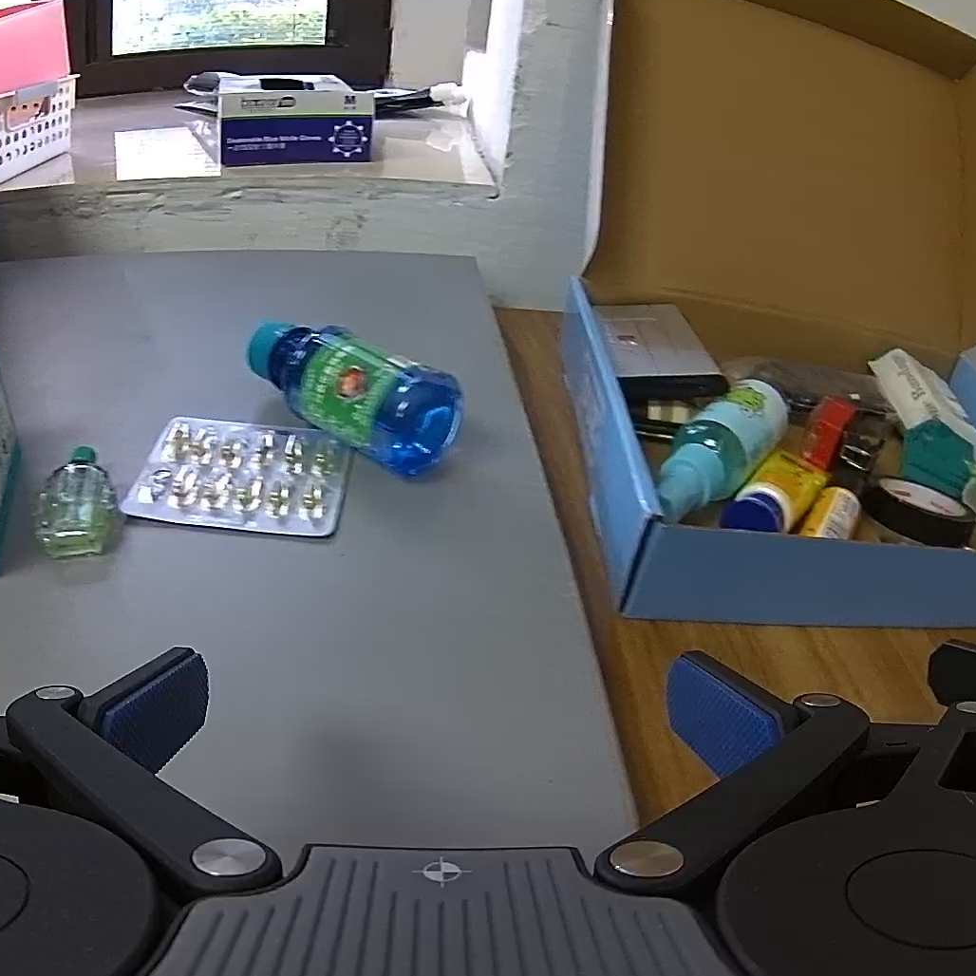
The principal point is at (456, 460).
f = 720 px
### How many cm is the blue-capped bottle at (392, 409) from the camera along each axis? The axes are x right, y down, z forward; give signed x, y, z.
-2.0, -2.6, 26.2

